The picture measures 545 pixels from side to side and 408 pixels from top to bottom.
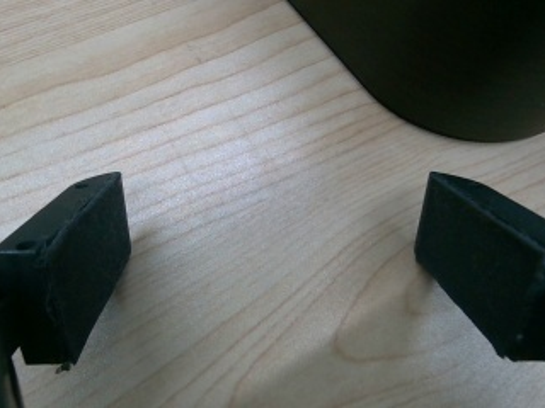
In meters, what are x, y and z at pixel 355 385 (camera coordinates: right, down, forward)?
(0.020, 0.043, 0.089)

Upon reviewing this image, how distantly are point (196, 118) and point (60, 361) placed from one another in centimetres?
8.0

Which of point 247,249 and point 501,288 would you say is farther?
point 247,249

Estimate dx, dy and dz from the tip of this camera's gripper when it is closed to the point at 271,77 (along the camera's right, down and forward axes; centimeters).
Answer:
(-0.3, -4.6, 1.5)

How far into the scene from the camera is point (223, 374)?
0.088m

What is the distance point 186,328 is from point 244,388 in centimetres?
2.0

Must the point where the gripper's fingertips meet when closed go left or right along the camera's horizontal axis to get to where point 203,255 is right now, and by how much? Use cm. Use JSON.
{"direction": "left", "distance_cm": 2.1}

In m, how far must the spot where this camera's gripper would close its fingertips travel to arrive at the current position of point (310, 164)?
0.017

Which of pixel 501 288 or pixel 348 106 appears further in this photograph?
pixel 348 106

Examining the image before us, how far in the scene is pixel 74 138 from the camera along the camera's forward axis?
112 millimetres

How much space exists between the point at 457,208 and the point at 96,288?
0.252ft

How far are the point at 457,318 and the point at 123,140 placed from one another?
0.107 meters

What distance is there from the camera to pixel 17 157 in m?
0.108

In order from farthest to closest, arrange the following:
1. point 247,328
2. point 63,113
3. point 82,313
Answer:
point 63,113 → point 247,328 → point 82,313

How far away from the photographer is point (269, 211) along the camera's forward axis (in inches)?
4.19

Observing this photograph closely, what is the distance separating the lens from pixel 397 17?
10.0 centimetres

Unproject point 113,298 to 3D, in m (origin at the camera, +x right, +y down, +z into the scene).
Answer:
(-0.041, 0.024, 0.093)

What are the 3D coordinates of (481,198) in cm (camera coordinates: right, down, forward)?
(4.2, -0.1, 7.7)

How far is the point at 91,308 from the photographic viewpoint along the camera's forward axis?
71 millimetres

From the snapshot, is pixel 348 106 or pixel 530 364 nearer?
pixel 530 364

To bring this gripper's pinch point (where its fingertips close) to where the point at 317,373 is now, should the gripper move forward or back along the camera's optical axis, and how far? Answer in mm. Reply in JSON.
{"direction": "back", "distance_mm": 22}

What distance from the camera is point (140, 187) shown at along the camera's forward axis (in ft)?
0.349

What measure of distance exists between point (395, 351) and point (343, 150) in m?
0.059

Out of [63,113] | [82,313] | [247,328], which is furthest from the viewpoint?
[63,113]

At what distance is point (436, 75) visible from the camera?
103 mm

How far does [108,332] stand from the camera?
8.9 centimetres
